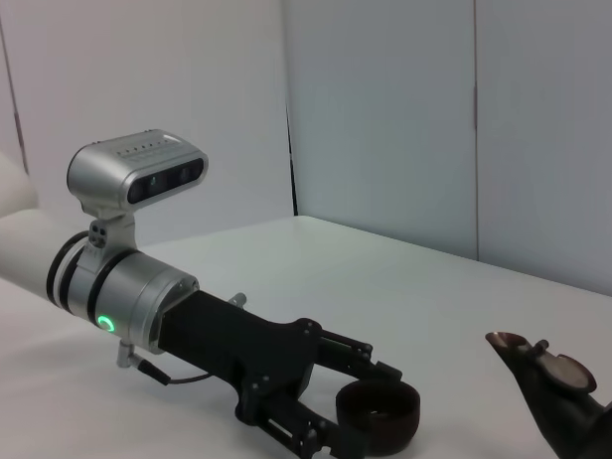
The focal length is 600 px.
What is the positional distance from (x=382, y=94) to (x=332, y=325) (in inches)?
14.19

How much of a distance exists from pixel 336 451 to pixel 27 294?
0.498 meters

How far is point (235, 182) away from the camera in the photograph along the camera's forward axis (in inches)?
37.12

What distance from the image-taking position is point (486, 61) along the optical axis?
2.105ft

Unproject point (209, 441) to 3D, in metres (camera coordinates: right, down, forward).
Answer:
(-0.061, 0.134, 0.381)

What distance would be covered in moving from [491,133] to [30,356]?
1.662ft

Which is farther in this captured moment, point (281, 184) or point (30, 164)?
point (281, 184)

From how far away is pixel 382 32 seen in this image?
761mm

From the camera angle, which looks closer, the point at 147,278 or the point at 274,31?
the point at 147,278

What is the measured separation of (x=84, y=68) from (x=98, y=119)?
67mm

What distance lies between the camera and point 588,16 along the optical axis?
539 millimetres

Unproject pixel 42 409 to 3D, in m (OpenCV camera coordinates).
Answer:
(-0.188, 0.129, 0.434)

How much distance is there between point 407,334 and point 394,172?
32.6 cm

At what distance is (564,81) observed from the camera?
572 millimetres

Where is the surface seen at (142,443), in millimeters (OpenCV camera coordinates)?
(-104, 136, 384)

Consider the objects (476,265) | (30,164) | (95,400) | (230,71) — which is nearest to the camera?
(95,400)

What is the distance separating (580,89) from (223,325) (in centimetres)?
40.7

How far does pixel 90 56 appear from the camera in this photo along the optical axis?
791mm

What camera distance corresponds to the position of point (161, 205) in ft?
2.898

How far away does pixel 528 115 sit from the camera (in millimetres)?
614

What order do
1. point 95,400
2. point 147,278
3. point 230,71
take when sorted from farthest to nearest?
point 230,71 > point 95,400 > point 147,278

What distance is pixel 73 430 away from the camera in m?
0.404

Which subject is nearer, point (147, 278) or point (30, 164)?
point (147, 278)
